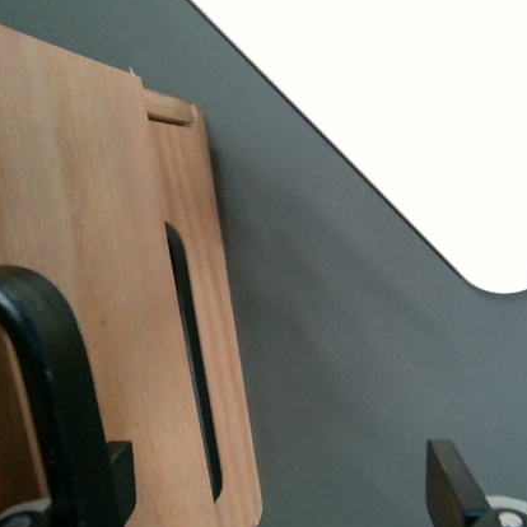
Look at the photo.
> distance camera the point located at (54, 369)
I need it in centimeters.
10.3
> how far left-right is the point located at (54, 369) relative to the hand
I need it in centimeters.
4.4 to the left
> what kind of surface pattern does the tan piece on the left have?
It has a natural wood grain.
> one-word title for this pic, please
Woodwork
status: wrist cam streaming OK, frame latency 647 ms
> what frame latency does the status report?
The status reports a frame latency of 647 ms.
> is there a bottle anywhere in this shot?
No, there's no bottle in view.
